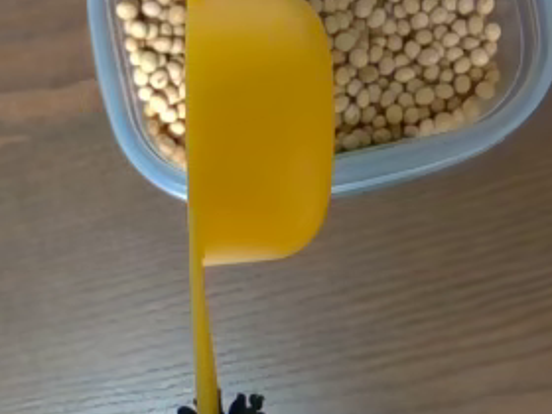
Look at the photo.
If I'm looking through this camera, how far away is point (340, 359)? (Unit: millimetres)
298 mm
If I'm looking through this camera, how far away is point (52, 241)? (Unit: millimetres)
293 mm
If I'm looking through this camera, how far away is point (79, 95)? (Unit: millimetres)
297 mm
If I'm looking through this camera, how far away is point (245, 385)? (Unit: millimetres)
295 mm
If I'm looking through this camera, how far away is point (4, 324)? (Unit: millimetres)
290 mm
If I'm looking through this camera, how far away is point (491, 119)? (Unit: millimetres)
233 mm
